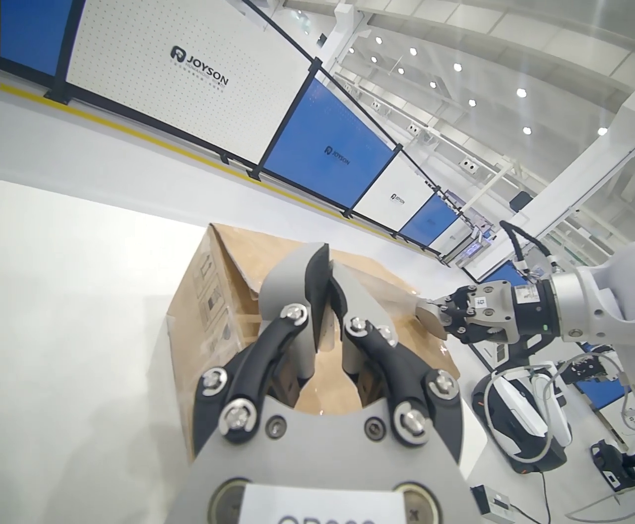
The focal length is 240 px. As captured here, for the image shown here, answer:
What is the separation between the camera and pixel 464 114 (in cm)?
664.7

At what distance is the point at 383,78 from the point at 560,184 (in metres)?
5.718

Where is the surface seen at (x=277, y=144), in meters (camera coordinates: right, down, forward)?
(-0.443, -1.124, 2.245)

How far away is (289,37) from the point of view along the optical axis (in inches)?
66.25

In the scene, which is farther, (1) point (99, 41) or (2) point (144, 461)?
(1) point (99, 41)

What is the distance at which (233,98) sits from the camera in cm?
181.2

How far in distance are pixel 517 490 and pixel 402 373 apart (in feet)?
7.952

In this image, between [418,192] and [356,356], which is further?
[418,192]

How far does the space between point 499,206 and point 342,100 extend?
20.337ft

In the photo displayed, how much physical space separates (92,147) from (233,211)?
0.859 meters

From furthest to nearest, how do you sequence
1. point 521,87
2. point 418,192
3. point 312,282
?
point 521,87 > point 418,192 > point 312,282

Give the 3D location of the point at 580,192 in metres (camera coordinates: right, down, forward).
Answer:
(5.959, -1.610, 5.027)

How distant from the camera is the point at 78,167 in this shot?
112.3cm

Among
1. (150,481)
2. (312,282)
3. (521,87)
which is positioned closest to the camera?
(312,282)

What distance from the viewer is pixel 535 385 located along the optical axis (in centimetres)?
166.9

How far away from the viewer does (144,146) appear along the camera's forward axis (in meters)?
1.580

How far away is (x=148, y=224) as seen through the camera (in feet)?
1.284

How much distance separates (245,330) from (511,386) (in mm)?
2378

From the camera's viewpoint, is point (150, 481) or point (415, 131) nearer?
point (150, 481)

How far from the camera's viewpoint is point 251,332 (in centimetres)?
18.0

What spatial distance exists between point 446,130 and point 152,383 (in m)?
8.581

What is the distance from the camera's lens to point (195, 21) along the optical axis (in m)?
1.389

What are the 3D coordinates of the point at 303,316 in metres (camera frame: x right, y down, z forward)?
(-0.008, 0.022, 0.095)
